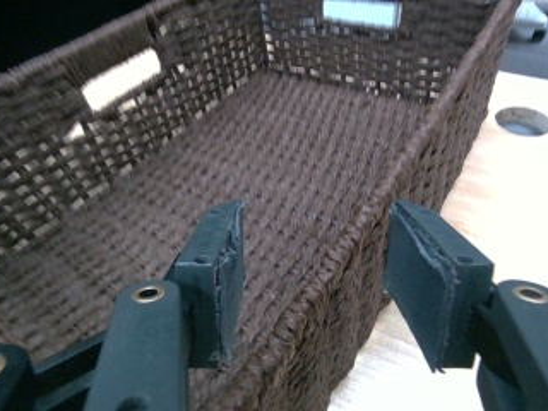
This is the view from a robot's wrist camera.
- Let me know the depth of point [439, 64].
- approx. 329 mm
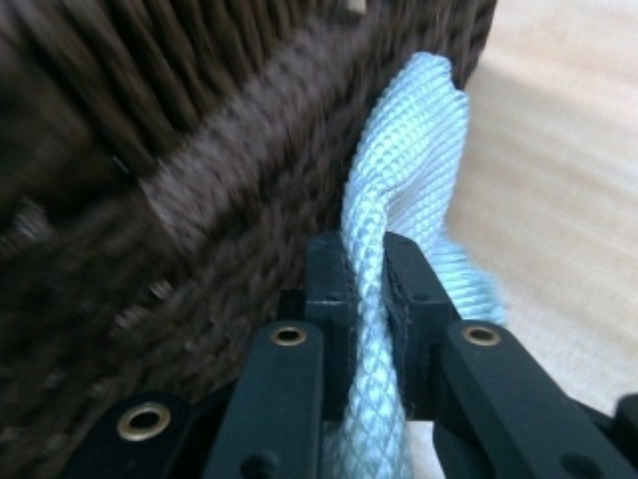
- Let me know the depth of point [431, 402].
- approx. 79 mm
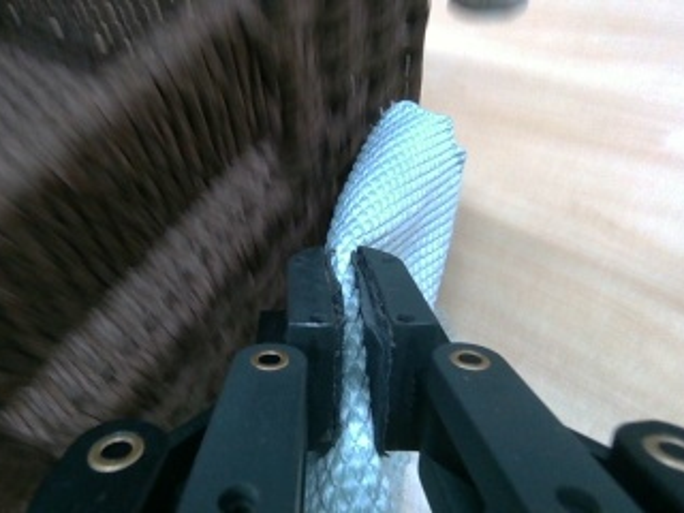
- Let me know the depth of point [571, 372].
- approx. 164 mm
